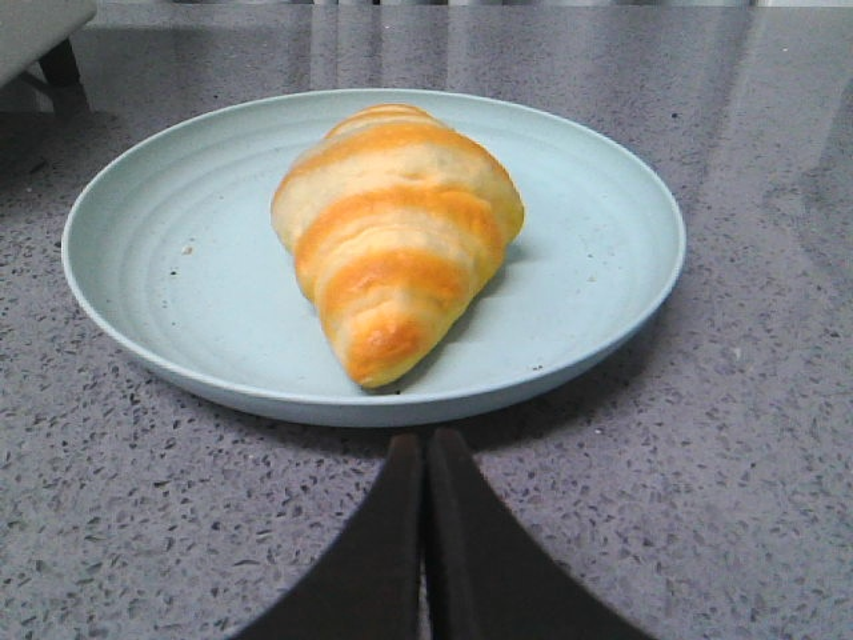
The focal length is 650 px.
6 inches: is the bread at (x=396, y=235) wider than that?
1) Yes 2) No

2)

The bread at (x=396, y=235) or the pale green plate at (x=175, y=266): which one is farther away from the camera?
1) the pale green plate 2) the bread

1)

What is the direct line distance between the pale green plate at (x=175, y=266) and the bread at (x=396, y=235)?
1) 3 inches 2) 4 inches

2)

